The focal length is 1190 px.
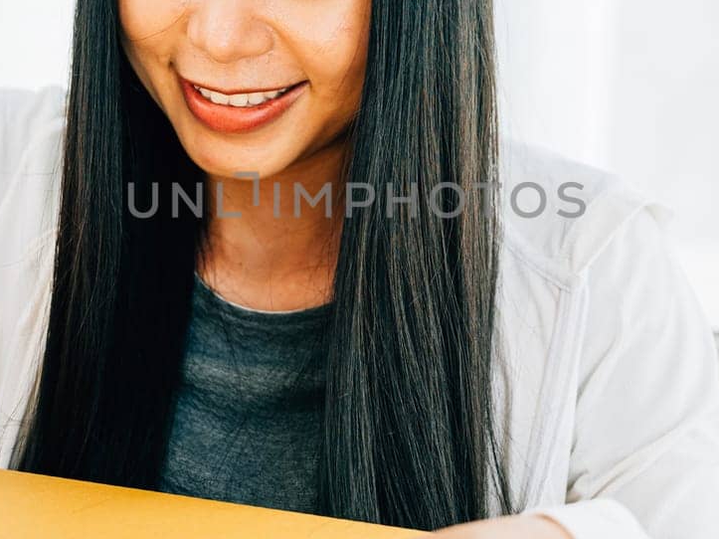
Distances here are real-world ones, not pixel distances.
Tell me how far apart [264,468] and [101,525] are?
361 millimetres

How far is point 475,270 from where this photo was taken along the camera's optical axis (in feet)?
2.87

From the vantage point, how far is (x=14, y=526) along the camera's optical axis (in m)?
0.57

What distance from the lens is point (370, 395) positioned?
2.75ft

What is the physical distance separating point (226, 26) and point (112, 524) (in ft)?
1.09

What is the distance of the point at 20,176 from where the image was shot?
1052 mm

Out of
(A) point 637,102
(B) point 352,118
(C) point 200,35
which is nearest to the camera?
(C) point 200,35

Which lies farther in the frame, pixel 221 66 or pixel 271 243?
pixel 271 243

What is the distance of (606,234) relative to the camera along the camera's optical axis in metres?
0.91

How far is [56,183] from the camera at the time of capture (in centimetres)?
102

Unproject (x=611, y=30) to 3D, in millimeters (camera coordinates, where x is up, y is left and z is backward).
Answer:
(351, -369, -1730)

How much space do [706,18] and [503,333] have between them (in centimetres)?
96

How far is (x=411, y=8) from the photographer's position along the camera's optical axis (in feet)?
2.69

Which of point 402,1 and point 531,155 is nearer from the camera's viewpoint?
point 402,1

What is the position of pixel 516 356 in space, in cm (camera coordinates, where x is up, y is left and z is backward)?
(-6, -12, -89)

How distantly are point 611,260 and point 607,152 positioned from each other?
2.87 ft

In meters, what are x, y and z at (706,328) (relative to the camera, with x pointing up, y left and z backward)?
(-0.04, -0.27, -0.92)

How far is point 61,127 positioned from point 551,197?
443 millimetres

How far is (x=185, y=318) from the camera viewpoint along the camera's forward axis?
0.98 meters

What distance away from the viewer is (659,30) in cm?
171

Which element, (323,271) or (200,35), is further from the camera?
(323,271)

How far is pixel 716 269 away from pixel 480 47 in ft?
3.18

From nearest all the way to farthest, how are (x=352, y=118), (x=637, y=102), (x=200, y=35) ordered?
(x=200, y=35), (x=352, y=118), (x=637, y=102)
